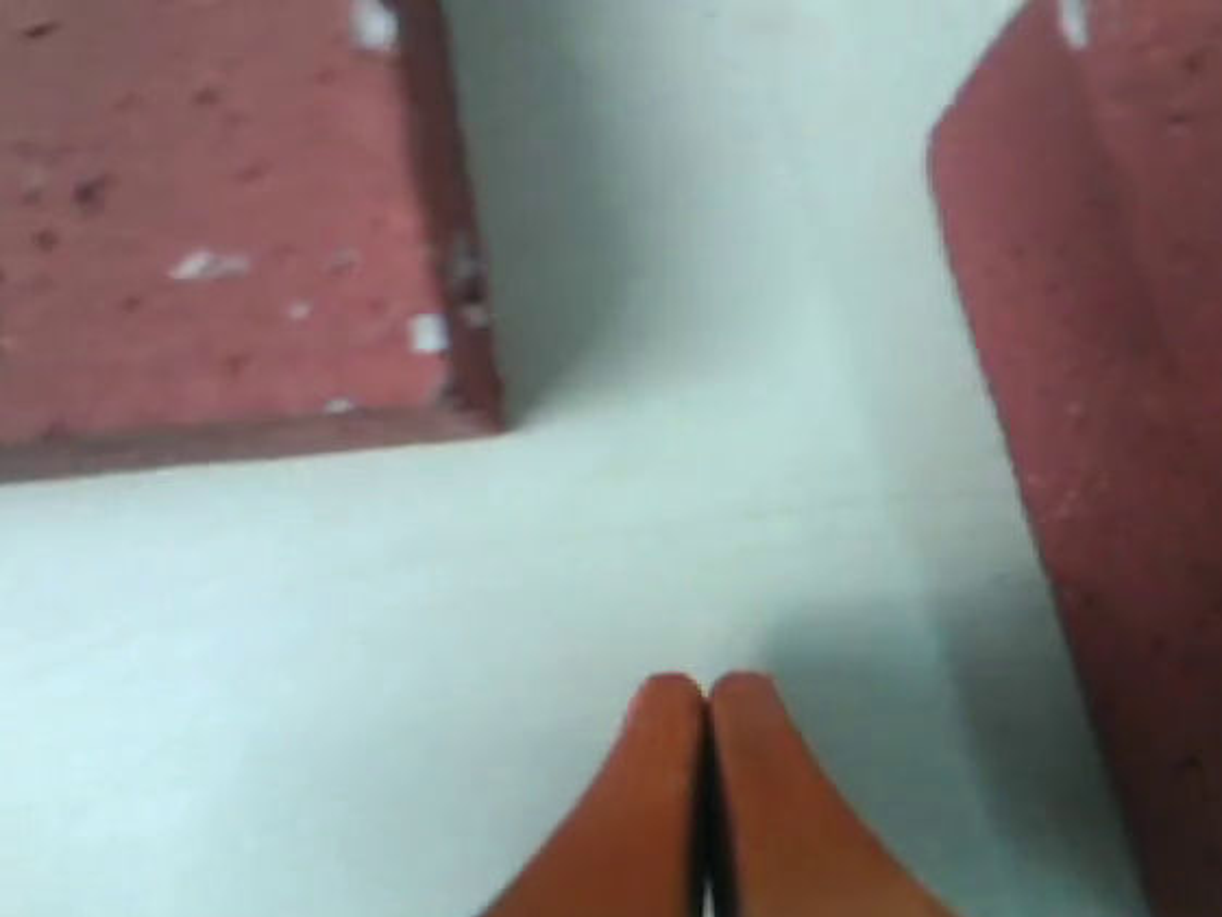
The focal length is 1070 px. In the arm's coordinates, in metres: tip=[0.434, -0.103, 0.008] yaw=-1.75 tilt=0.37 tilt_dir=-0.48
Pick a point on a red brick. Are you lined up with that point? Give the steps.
Red brick: at (186, 140)
Going straight down, the gripper lands at: (687, 717)
Error right in the picture ~ -0.046 m
Error up in the picture ~ 0.059 m
Picture right, in the arm's axes = (cos(yaw), sin(yaw)) = (cos(-1.75), sin(-1.75)) = (-0.178, -0.984)
Picture up, in the arm's axes = (-sin(yaw), cos(yaw)) = (0.984, -0.178)
Move = error right * picture right + error up * picture up = -0.046 * (-0.178, -0.984) + 0.059 * (0.984, -0.178) = (0.066, 0.035) m
New position = tip + move = (0.434, -0.103) + (0.066, 0.035) = (0.500, -0.068) m
Length of the move = sqrt(0.066**2 + 0.035**2) = 0.075 m
Lined up (within 0.02 m)? 0.075 >= 0.02, so no
